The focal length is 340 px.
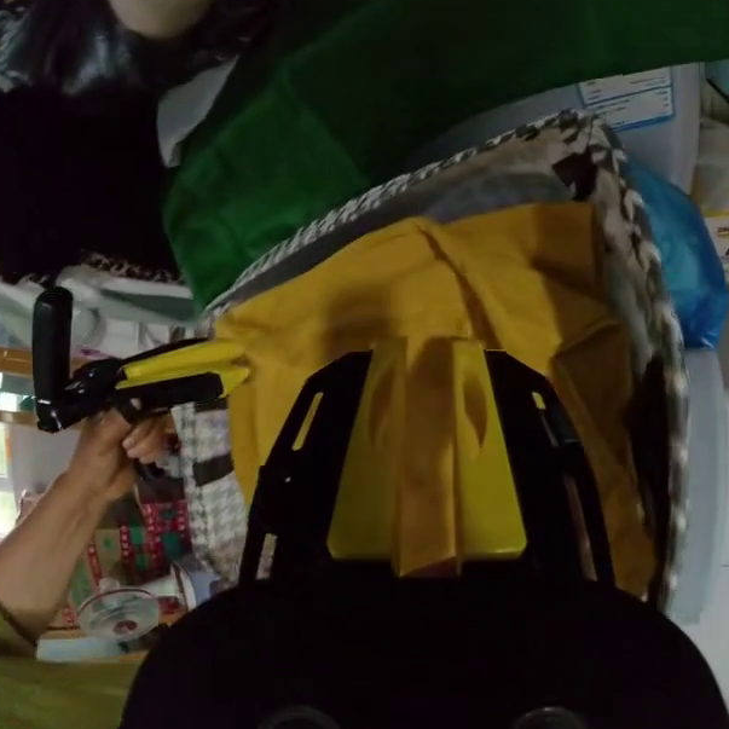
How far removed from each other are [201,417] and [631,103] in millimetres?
622

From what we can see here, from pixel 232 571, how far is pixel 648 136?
0.730m

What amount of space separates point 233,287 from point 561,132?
14.90 inches

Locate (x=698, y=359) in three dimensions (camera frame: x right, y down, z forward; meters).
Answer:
(0.364, -0.004, 0.252)

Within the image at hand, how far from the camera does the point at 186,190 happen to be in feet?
1.259

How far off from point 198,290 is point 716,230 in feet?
2.716

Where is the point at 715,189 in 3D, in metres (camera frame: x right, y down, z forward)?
(0.520, -0.278, 0.283)

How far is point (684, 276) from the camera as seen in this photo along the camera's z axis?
24.1 centimetres

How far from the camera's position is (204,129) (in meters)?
0.321

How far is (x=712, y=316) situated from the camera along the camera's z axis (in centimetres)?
24.9

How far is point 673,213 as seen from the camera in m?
0.225

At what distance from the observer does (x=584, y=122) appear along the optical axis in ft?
0.430

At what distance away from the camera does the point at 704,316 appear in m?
0.252

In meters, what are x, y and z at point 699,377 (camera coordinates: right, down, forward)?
(0.359, 0.017, 0.246)

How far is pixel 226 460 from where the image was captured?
47.3cm

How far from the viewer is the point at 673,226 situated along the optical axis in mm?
227
